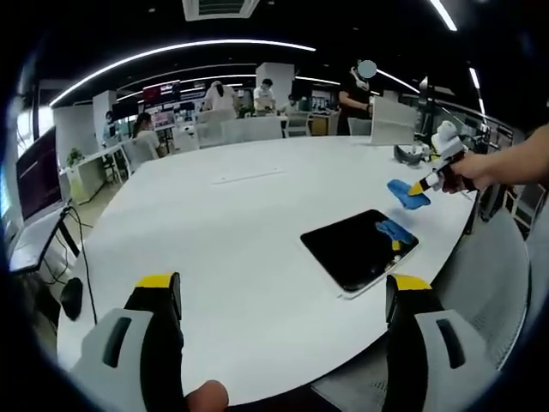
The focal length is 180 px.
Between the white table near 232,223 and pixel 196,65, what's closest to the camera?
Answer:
white table near 232,223
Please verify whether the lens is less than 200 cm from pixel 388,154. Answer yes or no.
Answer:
yes
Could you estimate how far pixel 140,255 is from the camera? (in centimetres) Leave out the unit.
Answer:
30.9
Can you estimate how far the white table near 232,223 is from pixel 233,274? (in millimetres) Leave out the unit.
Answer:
153
